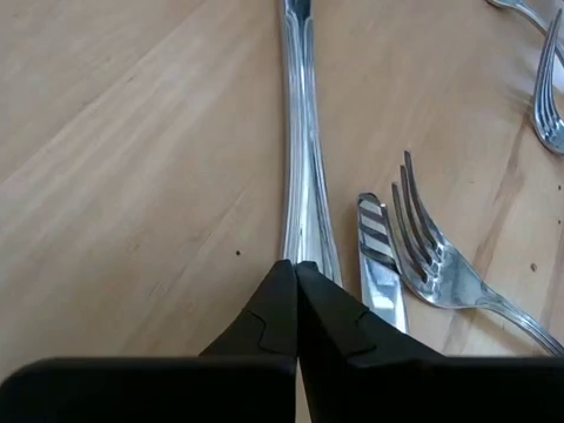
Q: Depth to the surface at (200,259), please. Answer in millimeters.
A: 95 mm.
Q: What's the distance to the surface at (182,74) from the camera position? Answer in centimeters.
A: It's about 10.2 cm away.
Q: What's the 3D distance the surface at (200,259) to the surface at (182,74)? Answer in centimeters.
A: About 5.0 cm apart.
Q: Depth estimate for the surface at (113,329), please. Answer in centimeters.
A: The surface at (113,329) sits about 8.3 cm away.
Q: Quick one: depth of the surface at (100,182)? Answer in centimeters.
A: Maybe 8.7 cm.
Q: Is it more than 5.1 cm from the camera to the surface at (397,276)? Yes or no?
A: yes
